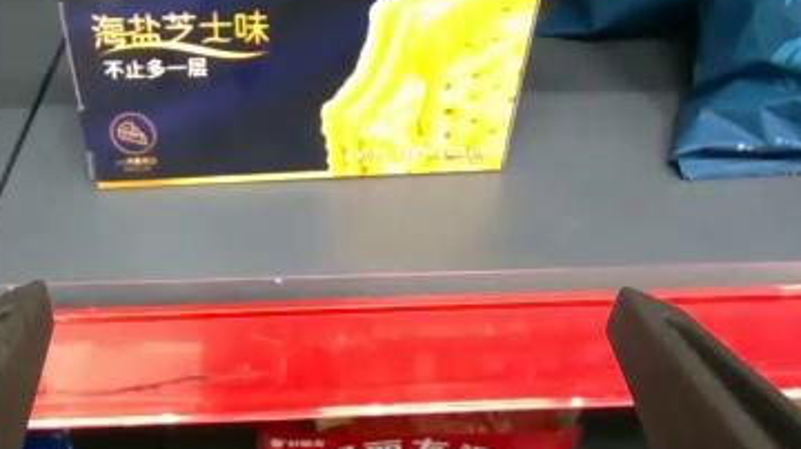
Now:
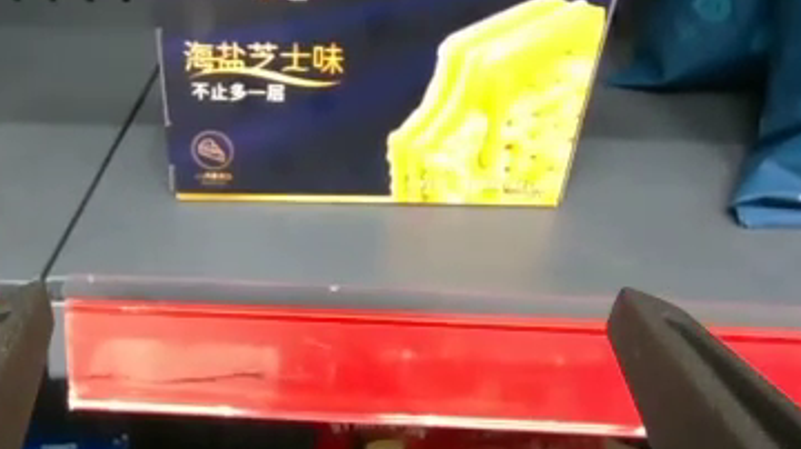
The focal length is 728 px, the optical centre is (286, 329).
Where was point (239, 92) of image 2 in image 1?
[157, 68]
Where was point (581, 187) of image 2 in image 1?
[522, 147]
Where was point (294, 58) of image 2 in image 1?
[215, 29]
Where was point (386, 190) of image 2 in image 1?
[322, 164]
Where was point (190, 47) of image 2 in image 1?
[98, 22]
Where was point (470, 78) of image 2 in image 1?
[405, 41]
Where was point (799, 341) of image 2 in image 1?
[751, 296]
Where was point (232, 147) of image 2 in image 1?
[154, 129]
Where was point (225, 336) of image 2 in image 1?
[166, 339]
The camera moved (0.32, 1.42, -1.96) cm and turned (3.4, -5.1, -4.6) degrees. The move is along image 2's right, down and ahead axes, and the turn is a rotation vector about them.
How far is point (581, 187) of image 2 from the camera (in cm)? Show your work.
In image 1: (522, 147)
Lens distortion: small
Corrected for the turn = (522, 147) rotated by (-3.4, 5.1, 4.6) degrees = (605, 209)
Parallax in x = 605 - 581 = 24 px
Pixels from centre = 605 - 286 = 319 px
Depth = (focal length × move right - pixels from centre × move ahead) / parallax = (728 × 0.32 - 319 × (-1.96)) / 24 = (232.96 - (-625.24)) / 24 = 858.2 / 24 = 35.8 cm
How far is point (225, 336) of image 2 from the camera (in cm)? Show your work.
In image 1: (166, 339)
Lens distortion: small
Corrected for the turn = (166, 339) rotated by (-3.4, 5.1, 4.6) degrees = (229, 375)
Parallax in y = 375 - 336 = 39 px
Pixels from centre = 375 - 329 = 46 px
Depth = (focal length × move down - pixels from centre × move ahead) / parallax = (728 × 1.42 - 46 × (-1.96)) / 39 = (1033.76 - (-90.16)) / 39 = 1123.92 / 39 = 28.8 cm
